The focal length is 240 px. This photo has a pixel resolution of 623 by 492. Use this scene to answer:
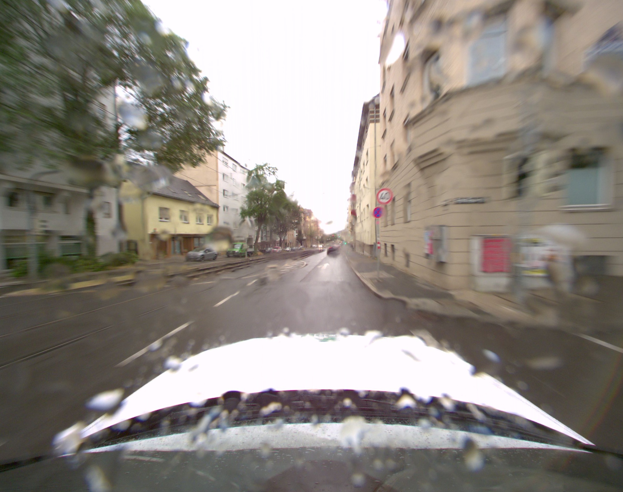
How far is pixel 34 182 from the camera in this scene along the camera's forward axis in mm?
15045

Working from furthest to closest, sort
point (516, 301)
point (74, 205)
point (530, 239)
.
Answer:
1. point (74, 205)
2. point (530, 239)
3. point (516, 301)

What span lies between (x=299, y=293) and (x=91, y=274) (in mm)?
15096

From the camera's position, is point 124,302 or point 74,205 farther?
point 74,205

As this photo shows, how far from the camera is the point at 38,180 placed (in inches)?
605

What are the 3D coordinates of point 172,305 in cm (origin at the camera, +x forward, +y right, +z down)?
(629, -361, 153)

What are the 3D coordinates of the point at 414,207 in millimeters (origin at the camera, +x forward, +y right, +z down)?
(9747, 4280, -1580)

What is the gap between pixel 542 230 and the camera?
5987 mm

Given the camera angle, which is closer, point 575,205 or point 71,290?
point 575,205

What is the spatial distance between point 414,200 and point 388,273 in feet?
11.7

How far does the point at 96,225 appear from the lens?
53.5 feet

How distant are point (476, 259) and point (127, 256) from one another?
71.3 ft

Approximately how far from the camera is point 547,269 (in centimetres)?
588

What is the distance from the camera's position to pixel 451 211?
646 cm

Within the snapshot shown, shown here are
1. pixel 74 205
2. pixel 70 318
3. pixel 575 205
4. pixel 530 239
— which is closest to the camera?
pixel 70 318

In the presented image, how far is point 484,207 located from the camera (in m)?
6.37

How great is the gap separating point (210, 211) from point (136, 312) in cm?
3387

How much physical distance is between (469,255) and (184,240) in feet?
105

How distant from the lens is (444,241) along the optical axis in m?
6.80

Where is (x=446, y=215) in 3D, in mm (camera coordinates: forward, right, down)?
(6771, 3886, -867)

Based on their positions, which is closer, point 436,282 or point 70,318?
point 70,318

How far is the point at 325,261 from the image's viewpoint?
815 inches

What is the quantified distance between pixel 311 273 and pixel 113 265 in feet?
47.9
